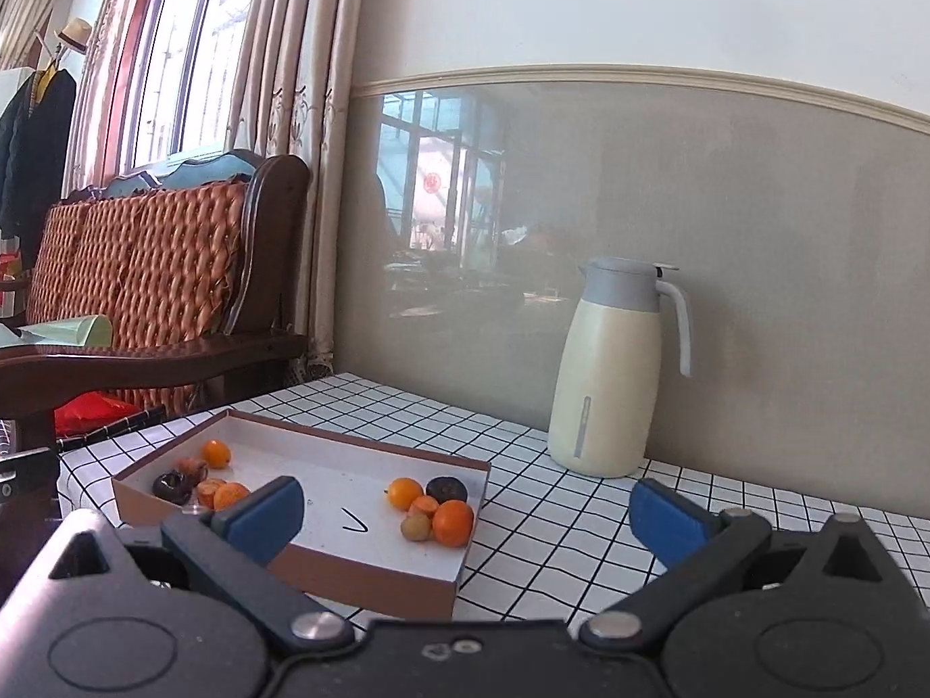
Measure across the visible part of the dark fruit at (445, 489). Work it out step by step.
Actual size ≈ 4.3 cm
Edge pixels: (425, 491), (466, 488)
Size in the image = √((466 - 425)² + (491 - 488)²) = 41 px
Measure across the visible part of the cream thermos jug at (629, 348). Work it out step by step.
Actual size ≈ 27.2 cm
Edge pixels: (598, 477), (650, 263)
Size in the image = √((650 - 598)² + (477 - 263)²) = 220 px
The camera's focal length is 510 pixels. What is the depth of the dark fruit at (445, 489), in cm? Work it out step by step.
Depth = focal length × actual size / size in the image = 510 × 4.3 / 41 = 53.5 cm
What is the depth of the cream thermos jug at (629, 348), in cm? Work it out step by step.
Depth = focal length × actual size / size in the image = 510 × 27.2 / 220 = 63.1 cm
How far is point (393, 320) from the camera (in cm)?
91.4
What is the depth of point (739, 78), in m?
0.560
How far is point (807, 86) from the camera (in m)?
0.512
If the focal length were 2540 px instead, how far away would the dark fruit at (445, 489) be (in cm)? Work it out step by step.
Depth = focal length × actual size / size in the image = 2540 × 4.3 / 41 = 266.4 cm
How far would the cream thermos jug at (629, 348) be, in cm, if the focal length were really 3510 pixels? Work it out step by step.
Depth = focal length × actual size / size in the image = 3510 × 27.2 / 220 = 434.0 cm
